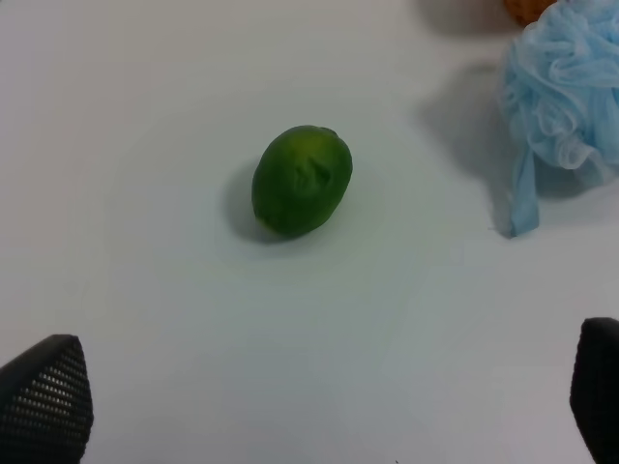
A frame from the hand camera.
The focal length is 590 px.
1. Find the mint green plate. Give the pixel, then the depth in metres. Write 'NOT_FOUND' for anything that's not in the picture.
NOT_FOUND
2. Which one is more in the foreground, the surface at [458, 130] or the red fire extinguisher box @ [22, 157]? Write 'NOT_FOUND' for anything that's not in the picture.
NOT_FOUND
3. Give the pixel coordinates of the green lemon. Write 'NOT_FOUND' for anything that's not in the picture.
[302, 180]
